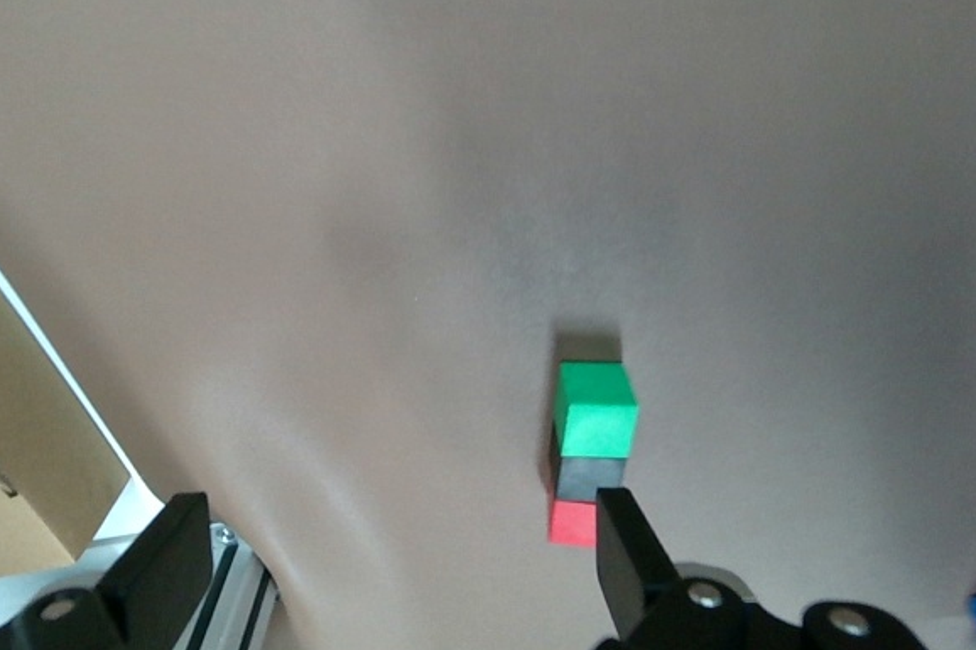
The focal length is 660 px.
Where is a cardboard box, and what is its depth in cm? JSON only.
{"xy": [12, 475], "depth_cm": 33.9}
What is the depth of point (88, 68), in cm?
28.9
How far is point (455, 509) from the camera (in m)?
0.411
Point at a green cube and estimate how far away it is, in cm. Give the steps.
Pixel: (595, 399)
Opposite edges: (595, 455), (598, 361)
Apparent size = sqrt((598 - 595)^2 + (455 - 361)^2) = 94 px
Real size ≈ 4.9 cm
Distance from the camera = focal length * real size / apparent size = 660 * 4.9 / 94 = 34.4 cm
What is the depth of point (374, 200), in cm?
31.5
